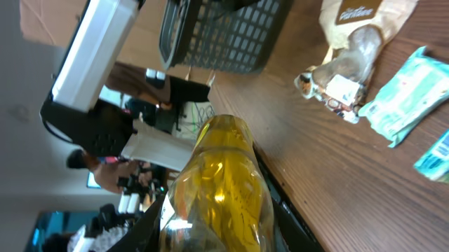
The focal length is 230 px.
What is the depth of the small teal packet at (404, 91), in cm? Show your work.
True span: about 6.6 cm
Endpoints: (392, 79), (426, 113)
Span in pixels = sqrt((426 - 392)^2 + (113 - 79)^2) = 48 px
Depth = focal length * true span / span in pixels = 230 * 6.6 / 48 = 31.6 cm
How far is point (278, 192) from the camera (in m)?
0.538
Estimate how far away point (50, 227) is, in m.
4.121
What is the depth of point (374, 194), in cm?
35.0
